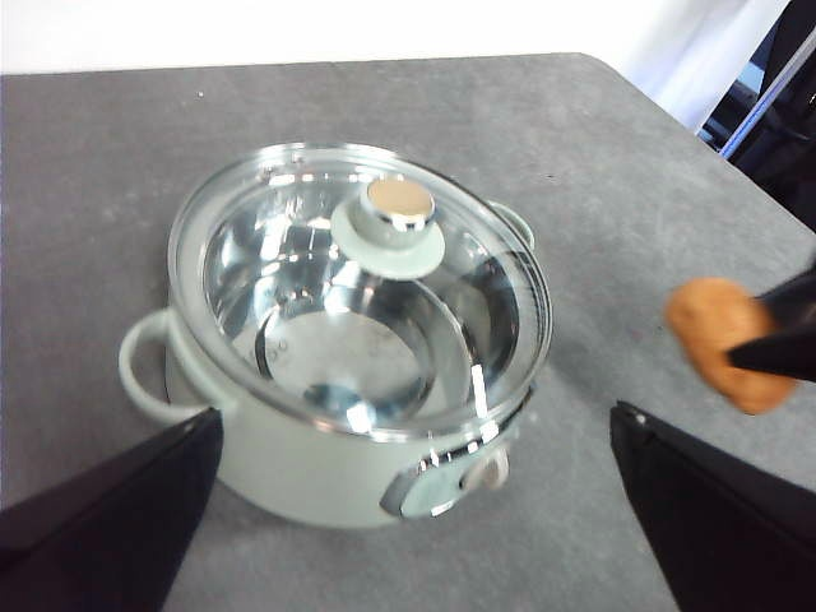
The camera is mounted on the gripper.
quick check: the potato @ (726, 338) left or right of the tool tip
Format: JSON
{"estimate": "right"}

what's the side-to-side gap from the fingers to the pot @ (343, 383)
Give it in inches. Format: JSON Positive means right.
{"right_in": -2.2}

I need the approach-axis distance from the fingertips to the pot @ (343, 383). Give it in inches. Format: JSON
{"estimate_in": 11.2}

